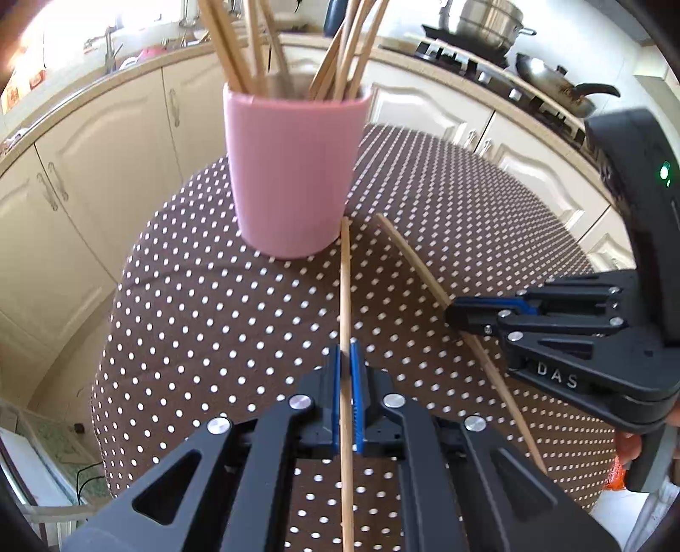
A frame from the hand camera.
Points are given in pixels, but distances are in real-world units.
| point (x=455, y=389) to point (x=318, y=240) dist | 142 millimetres. |
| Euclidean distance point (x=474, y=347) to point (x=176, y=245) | 242 millimetres. |
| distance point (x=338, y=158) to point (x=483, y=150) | 666 millimetres. |
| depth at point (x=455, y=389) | 155 millimetres. |
